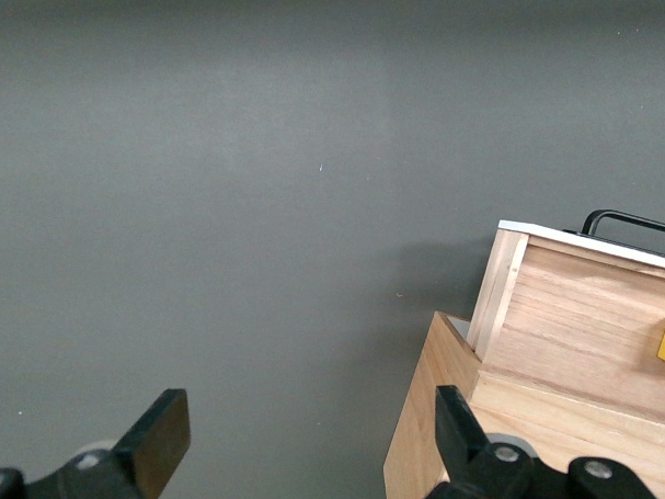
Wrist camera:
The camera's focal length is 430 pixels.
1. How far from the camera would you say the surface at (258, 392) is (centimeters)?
62.2cm
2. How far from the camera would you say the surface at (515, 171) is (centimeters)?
55.8cm
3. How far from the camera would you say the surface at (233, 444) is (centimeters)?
63.7cm
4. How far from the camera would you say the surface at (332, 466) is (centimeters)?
63.5cm
